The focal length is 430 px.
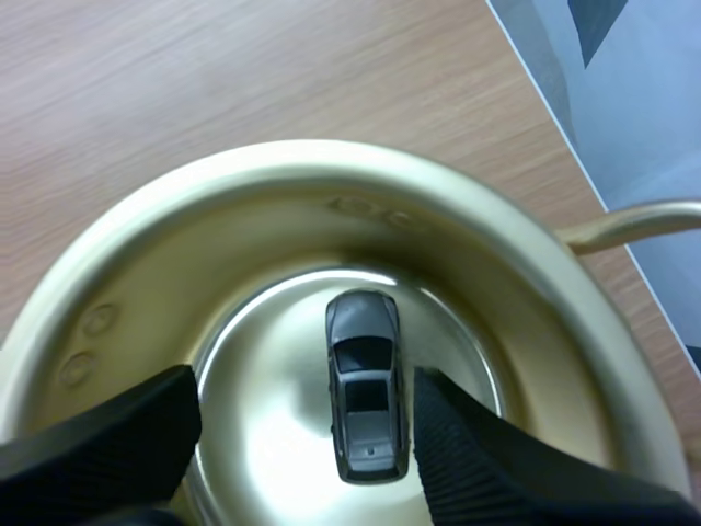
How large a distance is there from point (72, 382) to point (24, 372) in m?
0.014

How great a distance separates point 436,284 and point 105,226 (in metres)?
0.099

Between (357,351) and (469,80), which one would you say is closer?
(357,351)

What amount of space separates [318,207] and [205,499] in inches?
4.62

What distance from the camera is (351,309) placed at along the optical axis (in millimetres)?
139

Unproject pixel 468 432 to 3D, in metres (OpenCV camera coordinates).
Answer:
(0.021, 0.030, 0.077)

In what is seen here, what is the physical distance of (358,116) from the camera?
0.163 metres

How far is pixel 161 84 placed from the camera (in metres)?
0.174

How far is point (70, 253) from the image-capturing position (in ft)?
0.345

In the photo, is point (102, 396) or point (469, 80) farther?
point (469, 80)

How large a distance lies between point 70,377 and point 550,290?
0.125 meters

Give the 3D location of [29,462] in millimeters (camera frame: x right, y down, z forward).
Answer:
(-49, 30, 64)

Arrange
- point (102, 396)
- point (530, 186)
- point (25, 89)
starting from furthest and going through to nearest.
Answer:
1. point (25, 89)
2. point (530, 186)
3. point (102, 396)

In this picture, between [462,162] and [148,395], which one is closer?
[148,395]

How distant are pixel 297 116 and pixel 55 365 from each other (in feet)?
0.380

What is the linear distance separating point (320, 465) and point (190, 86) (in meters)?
0.157

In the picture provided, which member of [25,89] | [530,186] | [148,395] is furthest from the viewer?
[25,89]

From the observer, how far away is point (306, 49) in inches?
6.57

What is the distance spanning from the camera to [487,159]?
0.156 m

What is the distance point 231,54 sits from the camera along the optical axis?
171 millimetres

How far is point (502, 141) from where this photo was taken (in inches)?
6.13

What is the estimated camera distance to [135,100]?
0.175 m

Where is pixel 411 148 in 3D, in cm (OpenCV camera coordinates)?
(2.2, -4.5, 16.0)
